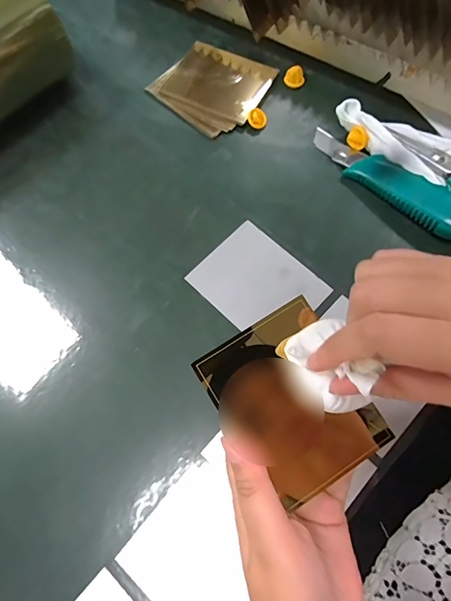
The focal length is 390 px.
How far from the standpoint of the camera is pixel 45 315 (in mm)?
319

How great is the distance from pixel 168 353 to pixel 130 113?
0.832 ft

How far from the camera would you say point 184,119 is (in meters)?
0.39

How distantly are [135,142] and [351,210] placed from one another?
0.22 m

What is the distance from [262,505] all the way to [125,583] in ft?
0.44

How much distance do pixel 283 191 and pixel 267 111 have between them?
0.329ft

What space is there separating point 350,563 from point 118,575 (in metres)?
0.15

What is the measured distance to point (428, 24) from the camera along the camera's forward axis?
33.0 centimetres

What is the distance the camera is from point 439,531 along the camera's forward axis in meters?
0.32

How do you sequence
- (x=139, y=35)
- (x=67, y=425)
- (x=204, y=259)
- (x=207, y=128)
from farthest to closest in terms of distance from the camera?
1. (x=139, y=35)
2. (x=207, y=128)
3. (x=204, y=259)
4. (x=67, y=425)

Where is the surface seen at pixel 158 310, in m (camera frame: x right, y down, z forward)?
(-0.056, 0.008, 0.326)

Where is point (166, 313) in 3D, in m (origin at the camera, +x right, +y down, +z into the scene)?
(-0.050, 0.011, 0.325)

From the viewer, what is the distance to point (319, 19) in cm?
39.5

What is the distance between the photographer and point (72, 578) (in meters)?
0.26

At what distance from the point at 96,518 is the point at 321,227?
0.29 metres

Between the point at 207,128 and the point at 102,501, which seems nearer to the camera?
the point at 102,501

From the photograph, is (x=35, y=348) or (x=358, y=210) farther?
(x=358, y=210)

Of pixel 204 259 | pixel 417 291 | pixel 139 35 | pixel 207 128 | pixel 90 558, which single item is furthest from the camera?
pixel 139 35

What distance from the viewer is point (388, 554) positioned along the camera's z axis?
334mm

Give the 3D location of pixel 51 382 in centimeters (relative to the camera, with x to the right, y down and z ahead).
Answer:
(-13.6, 6.4, 30.3)

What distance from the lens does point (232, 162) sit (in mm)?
370

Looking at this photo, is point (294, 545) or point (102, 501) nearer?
point (294, 545)

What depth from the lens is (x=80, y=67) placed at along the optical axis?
41.2 centimetres
